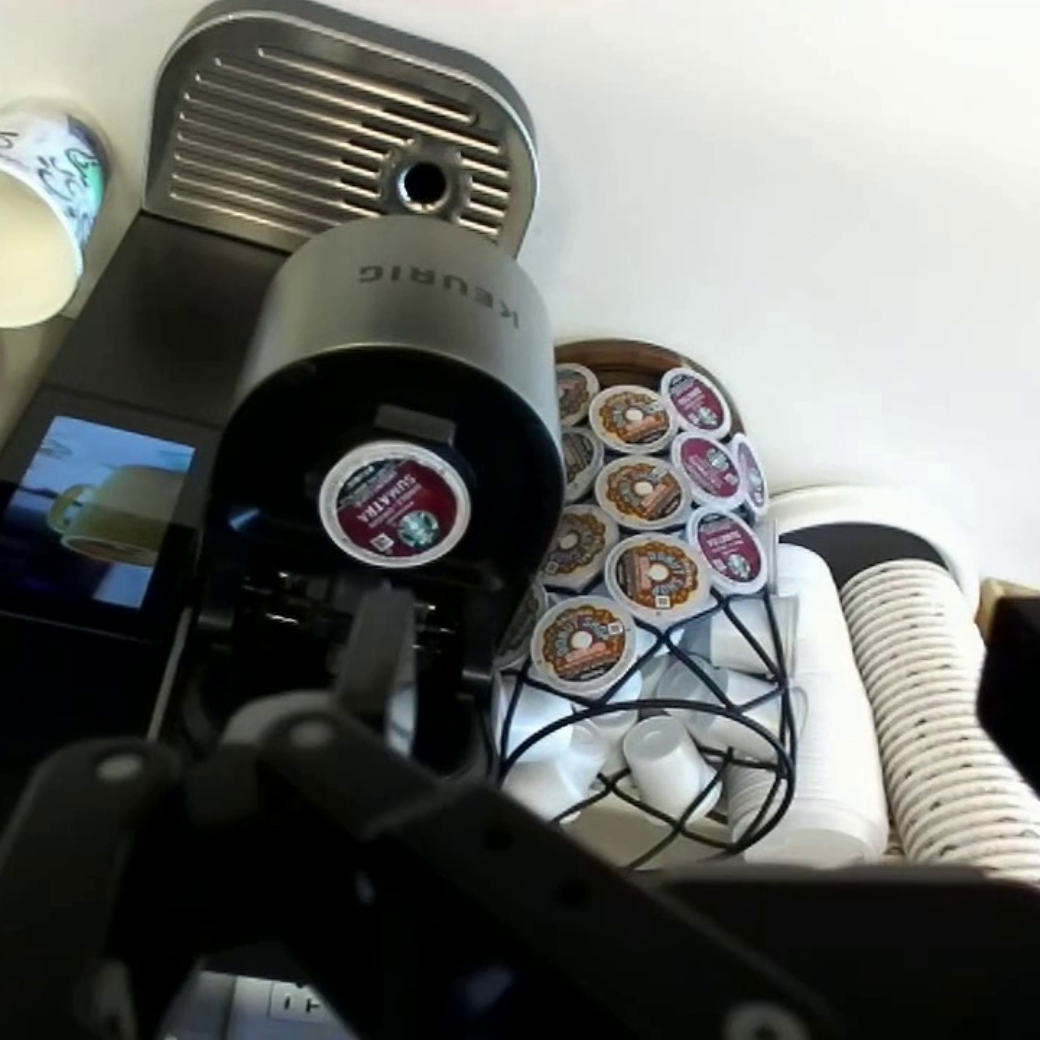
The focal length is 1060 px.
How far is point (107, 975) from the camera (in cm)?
8.1
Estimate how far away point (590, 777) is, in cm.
57.7
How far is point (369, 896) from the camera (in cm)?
9.8
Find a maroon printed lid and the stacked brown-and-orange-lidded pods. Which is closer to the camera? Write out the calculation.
Maroon printed lid: pixel (395, 503), depth ≈ 34.9 cm
Stacked brown-and-orange-lidded pods: pixel (657, 574), depth ≈ 49.7 cm
Compare the depths: 34.9 < 49.7
Answer: maroon printed lid
